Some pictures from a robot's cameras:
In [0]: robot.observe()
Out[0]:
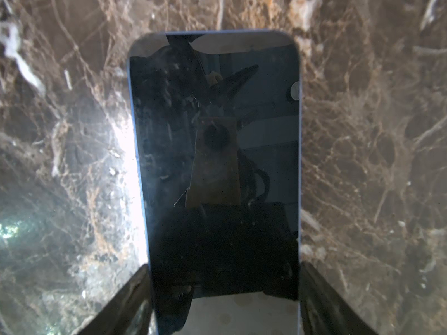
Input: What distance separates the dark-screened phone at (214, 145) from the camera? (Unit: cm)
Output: About 8.6 centimetres
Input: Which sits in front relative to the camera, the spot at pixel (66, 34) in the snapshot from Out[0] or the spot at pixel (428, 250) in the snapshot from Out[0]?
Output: The spot at pixel (66, 34) in the snapshot from Out[0]
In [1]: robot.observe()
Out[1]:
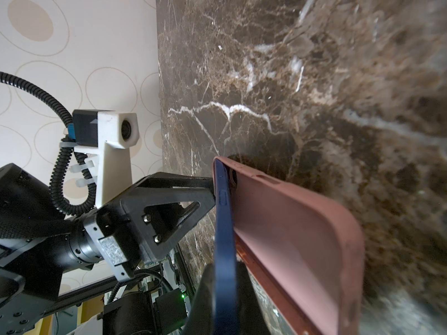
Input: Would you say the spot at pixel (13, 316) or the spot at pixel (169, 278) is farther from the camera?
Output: The spot at pixel (169, 278)
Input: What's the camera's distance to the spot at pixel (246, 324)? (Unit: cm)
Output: About 5.9 centimetres
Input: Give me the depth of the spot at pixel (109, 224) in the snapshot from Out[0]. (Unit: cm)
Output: About 9.4 centimetres
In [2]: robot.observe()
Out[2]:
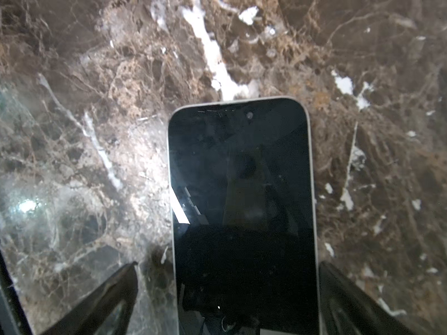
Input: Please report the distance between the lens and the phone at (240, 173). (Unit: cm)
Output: About 10.1 centimetres
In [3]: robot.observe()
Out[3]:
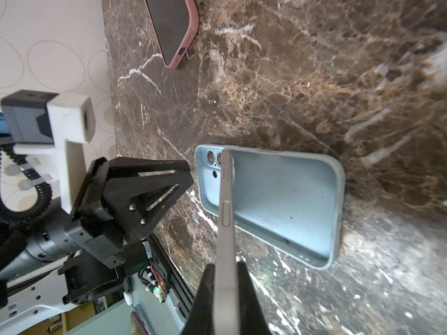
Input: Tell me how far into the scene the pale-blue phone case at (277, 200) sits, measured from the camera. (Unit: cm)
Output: About 15.0 centimetres
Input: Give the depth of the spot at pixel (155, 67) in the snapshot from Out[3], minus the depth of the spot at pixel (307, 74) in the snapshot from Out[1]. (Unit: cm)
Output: 18.0 centimetres
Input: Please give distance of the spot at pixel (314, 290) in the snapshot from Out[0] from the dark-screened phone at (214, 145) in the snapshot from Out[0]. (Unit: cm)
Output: About 7.0 centimetres
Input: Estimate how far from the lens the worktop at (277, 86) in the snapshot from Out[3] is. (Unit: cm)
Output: About 13.7 centimetres
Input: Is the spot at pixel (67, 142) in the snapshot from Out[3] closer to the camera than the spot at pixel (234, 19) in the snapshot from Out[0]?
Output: No
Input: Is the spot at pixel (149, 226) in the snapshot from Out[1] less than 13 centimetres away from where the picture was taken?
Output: No
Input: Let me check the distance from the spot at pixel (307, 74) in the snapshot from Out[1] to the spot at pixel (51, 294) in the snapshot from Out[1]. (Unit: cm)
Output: About 29.5 centimetres
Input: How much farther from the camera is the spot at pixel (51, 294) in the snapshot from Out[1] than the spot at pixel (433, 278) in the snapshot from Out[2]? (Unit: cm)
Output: 10.5 centimetres
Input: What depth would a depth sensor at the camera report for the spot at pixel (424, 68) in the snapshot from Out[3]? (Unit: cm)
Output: About 8.2 centimetres
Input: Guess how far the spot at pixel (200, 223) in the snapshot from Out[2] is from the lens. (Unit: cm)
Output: About 10.3 centimetres
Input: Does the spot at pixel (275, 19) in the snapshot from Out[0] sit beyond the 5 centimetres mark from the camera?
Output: Yes
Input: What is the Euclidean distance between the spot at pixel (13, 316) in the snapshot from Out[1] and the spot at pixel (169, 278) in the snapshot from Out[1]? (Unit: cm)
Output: About 32.9 centimetres
